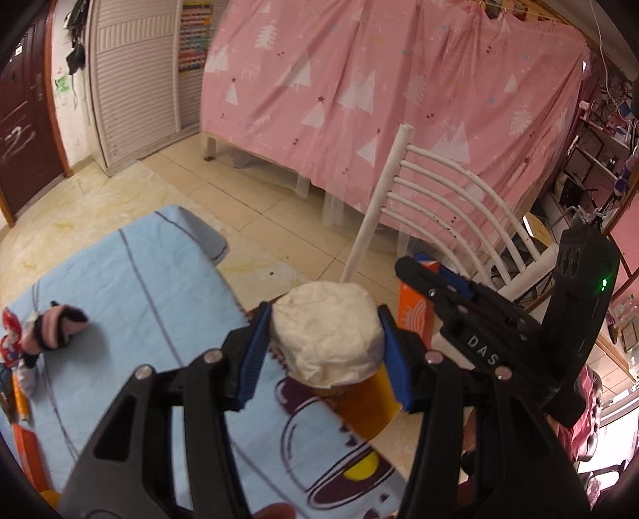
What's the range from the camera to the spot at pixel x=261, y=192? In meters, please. 1.519 m
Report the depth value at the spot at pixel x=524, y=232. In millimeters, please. 287 mm
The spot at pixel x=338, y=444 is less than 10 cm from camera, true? No
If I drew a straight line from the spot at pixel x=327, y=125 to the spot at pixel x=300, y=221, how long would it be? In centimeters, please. 56.3 cm
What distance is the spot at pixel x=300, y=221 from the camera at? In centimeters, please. 141.1 cm
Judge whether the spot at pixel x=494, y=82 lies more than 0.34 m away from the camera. Yes
